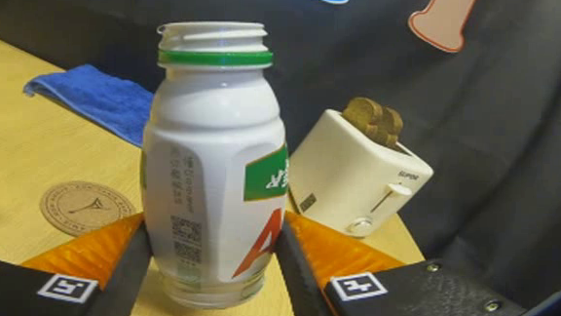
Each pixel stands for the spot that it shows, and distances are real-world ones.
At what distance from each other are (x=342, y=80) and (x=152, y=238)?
1.577 ft

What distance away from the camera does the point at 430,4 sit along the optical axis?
0.462 meters

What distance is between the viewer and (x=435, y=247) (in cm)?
72.2

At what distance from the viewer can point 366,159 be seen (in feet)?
1.188

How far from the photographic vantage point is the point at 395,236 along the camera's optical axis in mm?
503

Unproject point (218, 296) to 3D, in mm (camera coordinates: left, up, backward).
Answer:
(24, -74, -131)

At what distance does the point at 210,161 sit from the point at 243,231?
0.119 ft

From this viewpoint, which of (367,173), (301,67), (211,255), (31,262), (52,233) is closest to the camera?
(31,262)

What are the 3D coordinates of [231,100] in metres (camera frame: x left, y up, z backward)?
(0.015, 0.020, -0.092)

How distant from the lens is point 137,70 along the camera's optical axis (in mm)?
507

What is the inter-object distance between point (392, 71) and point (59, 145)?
1.744ft

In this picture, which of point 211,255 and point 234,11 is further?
point 234,11

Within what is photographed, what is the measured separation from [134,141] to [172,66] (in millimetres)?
284

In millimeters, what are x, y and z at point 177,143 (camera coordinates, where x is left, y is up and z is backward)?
(31, 4, -91)

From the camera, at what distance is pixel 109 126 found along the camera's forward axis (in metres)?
0.331

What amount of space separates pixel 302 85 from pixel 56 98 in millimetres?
397

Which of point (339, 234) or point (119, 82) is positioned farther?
point (119, 82)

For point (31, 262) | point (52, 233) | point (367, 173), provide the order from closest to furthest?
point (31, 262) < point (52, 233) < point (367, 173)

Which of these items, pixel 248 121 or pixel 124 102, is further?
pixel 124 102

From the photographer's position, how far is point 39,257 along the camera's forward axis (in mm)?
81

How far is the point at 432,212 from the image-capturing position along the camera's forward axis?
656mm

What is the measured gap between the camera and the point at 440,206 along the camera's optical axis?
0.650m

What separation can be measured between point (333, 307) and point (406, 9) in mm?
558
